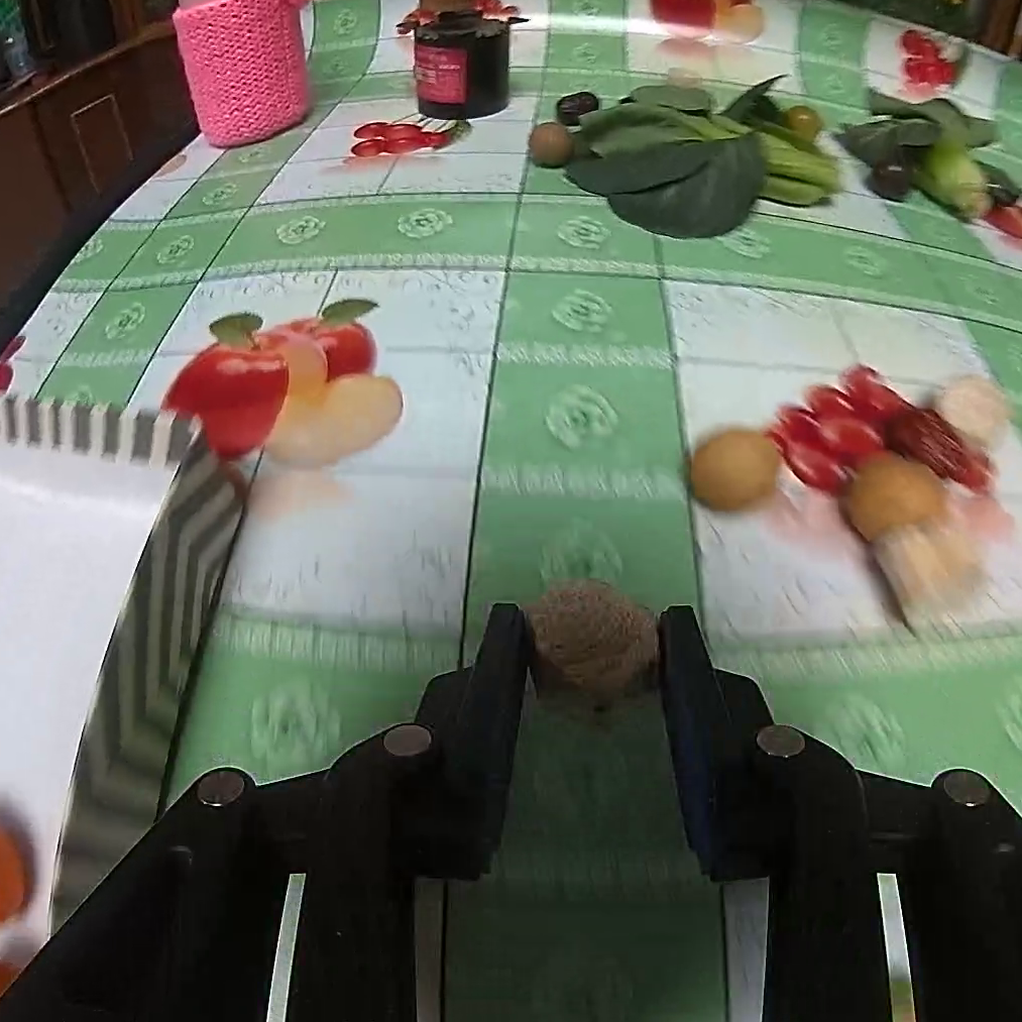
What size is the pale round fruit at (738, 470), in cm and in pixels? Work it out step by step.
Real size ≈ 2.3 cm
Edges: (690, 470), (779, 470)
Size in pixels = 779 - 690 = 89 px
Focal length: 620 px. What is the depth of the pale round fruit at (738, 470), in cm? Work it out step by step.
Depth = focal length * real size / size in pixels = 620 * 2.3 / 89 = 16.0 cm
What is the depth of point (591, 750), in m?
0.129
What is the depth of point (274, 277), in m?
0.220
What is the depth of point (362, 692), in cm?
13.2
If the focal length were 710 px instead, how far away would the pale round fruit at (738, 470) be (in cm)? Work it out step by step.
Depth = focal length * real size / size in pixels = 710 * 2.3 / 89 = 18.3 cm
